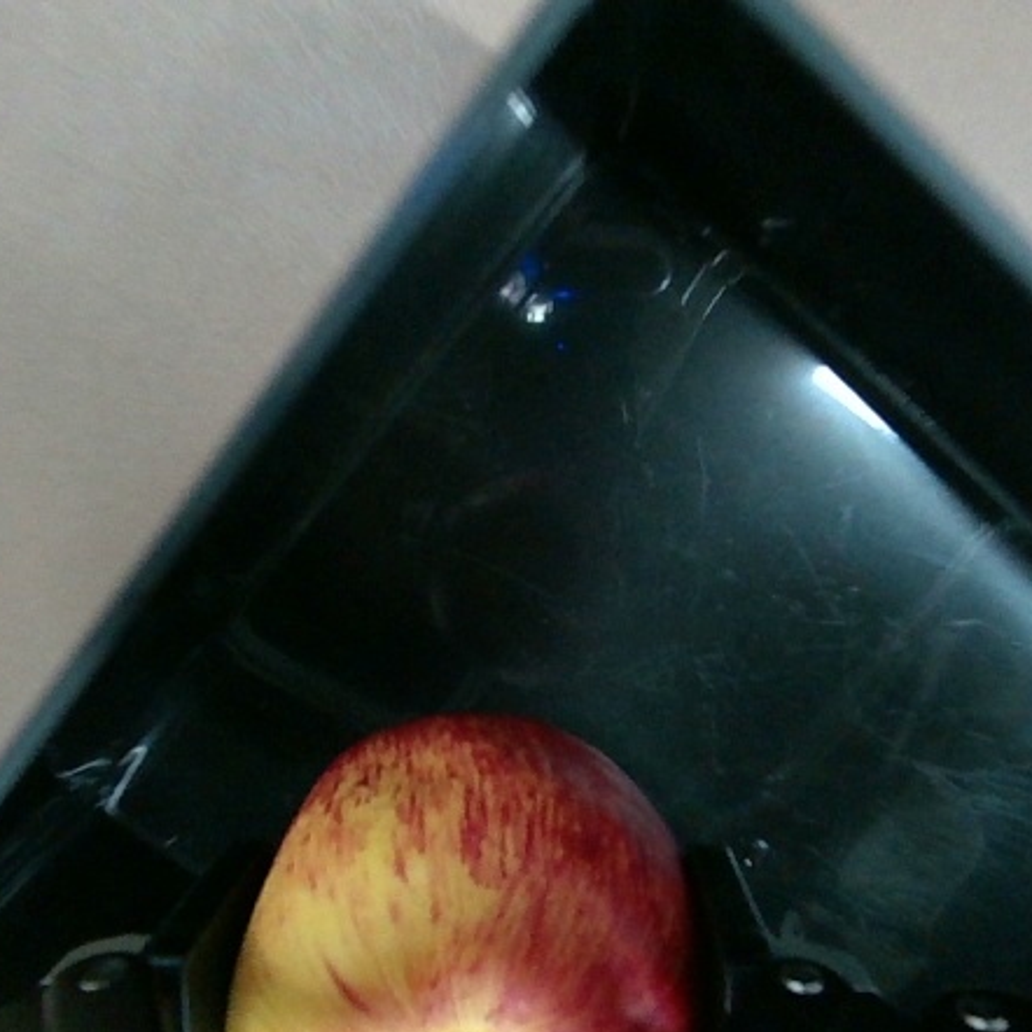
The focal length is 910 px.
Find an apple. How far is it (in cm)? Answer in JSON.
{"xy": [463, 923], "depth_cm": 11.5}
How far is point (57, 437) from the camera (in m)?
0.219
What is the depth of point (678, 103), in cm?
16.2
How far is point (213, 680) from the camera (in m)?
0.238
